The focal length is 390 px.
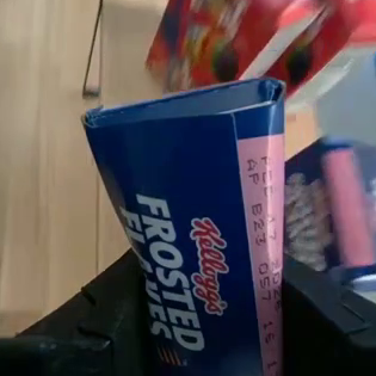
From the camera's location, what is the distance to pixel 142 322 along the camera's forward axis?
83 millimetres

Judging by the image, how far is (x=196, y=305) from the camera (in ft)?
0.26

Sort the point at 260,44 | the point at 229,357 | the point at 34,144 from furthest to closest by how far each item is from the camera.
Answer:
1. the point at 34,144
2. the point at 260,44
3. the point at 229,357

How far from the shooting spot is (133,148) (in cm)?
7.3

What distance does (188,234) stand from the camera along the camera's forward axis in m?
0.07

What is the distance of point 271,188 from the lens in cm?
7.4

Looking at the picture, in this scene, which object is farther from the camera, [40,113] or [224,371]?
[40,113]

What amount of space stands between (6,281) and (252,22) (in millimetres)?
314

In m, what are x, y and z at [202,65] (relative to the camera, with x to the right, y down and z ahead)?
(0.009, -0.083, 0.264)

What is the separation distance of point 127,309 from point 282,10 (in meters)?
0.19

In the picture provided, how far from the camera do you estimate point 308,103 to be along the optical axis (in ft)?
1.05

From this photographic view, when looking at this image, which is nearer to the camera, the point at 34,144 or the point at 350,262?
the point at 350,262

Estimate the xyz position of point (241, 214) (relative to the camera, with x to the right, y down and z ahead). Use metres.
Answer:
(0.010, 0.005, 0.074)

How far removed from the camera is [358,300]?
0.07m

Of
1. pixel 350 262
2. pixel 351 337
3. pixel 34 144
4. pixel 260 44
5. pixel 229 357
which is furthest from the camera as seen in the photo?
pixel 34 144

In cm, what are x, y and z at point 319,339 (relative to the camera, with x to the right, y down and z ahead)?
(2.2, 2.5, 6.5)

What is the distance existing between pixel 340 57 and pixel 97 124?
0.739 feet

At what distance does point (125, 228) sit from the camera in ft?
0.26

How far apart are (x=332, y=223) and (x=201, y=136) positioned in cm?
13.2

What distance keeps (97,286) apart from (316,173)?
0.483ft

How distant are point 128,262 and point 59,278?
322 millimetres

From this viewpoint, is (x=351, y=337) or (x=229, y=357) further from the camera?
(x=229, y=357)

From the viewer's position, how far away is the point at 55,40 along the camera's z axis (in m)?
0.46
